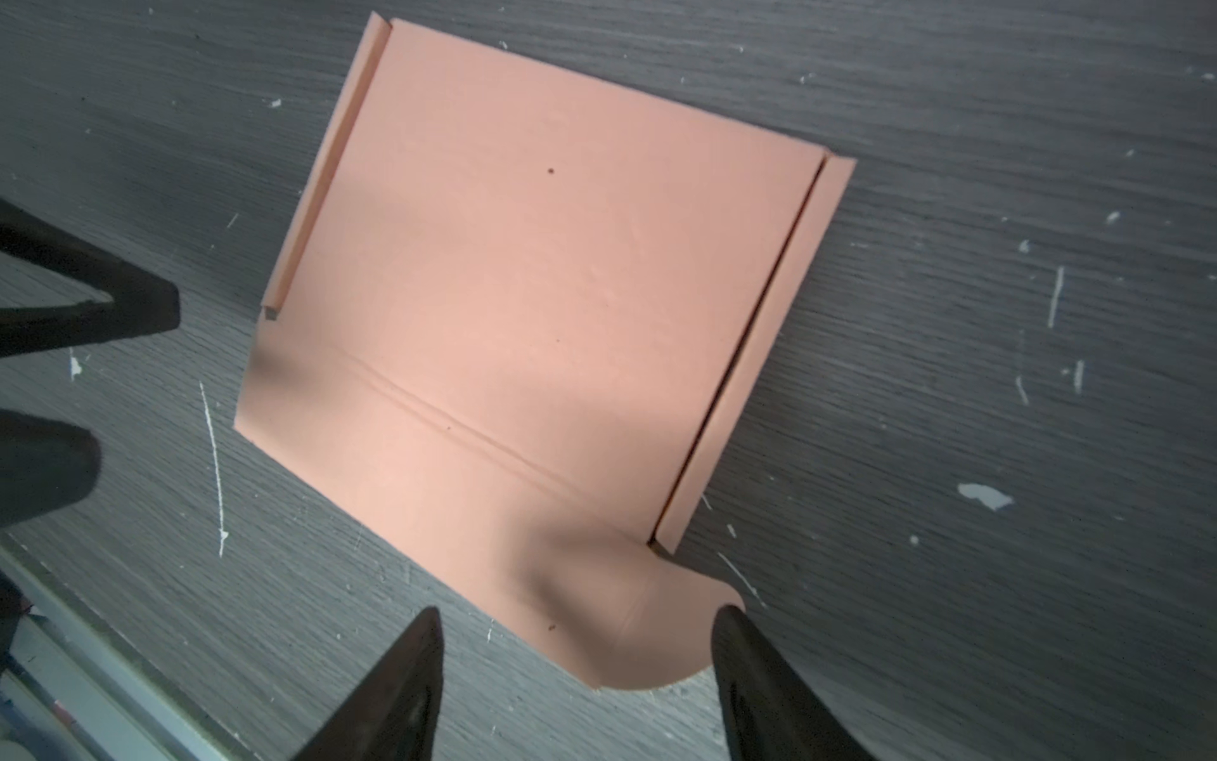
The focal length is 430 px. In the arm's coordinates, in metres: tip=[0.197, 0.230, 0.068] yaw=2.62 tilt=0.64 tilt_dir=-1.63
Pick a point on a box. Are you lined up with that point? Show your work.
Box: pixel (547, 316)
Spot straight below the gripper: (597, 597)
Offset right in the picture ≈ -0.013 m
Offset up in the picture ≈ 0.071 m
Picture right, in the arm's axes = (cos(yaw), sin(yaw)) = (cos(2.62), sin(2.62)) = (-0.867, 0.498)
Picture up, in the arm's axes = (-sin(yaw), cos(yaw)) = (-0.498, -0.867)
Move = offset right * picture right + offset up * picture up = -0.013 * (-0.867, 0.498) + 0.071 * (-0.498, -0.867) = (-0.024, -0.068) m
Target = tip + move = (0.197, 0.230) + (-0.024, -0.068) = (0.173, 0.162) m
Distance to move = sqrt((-0.024)^2 + (-0.068)^2) = 0.072 m
Lined up (within 0.02 m)? 0.072 >= 0.02, so no
